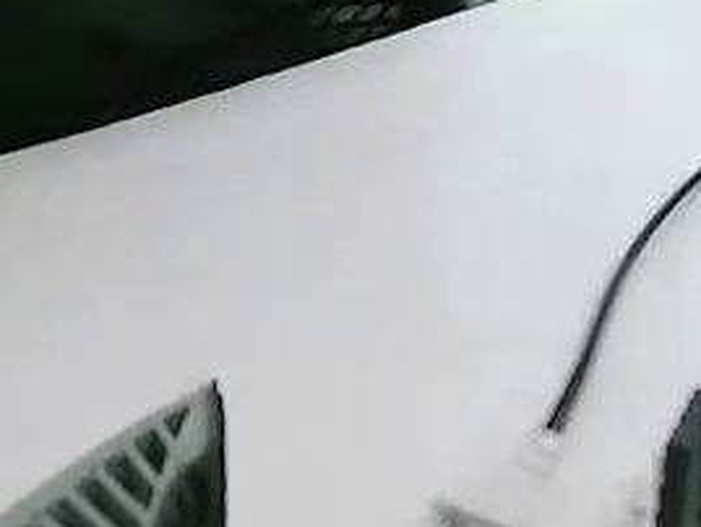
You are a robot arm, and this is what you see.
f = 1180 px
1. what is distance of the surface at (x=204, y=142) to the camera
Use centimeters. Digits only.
38.7
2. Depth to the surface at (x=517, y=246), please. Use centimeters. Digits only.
33.1
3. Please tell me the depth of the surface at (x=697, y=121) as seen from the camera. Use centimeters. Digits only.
35.4
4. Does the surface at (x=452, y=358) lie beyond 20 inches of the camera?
no
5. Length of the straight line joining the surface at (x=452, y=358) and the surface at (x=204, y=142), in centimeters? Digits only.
12.5
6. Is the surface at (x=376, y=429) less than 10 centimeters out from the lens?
no
